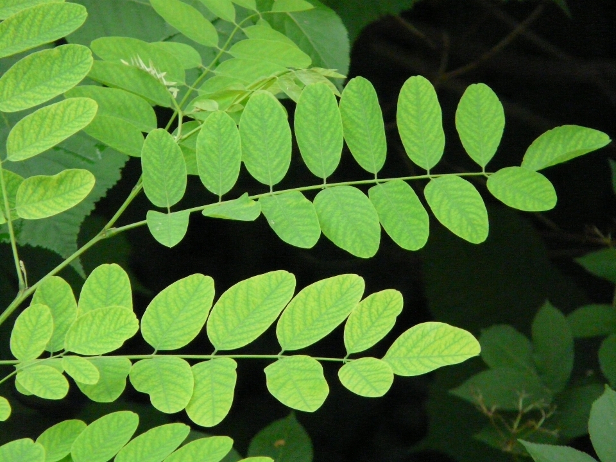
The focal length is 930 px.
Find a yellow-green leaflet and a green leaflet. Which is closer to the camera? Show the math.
Yellow-green leaflet: at (430, 349), depth ≈ 36.7 cm
Green leaflet: at (363, 124), depth ≈ 41.3 cm
Comparison: 36.7 < 41.3
Closer to the camera: yellow-green leaflet
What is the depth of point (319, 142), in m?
0.409
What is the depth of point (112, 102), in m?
0.437
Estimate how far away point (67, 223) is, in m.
0.506
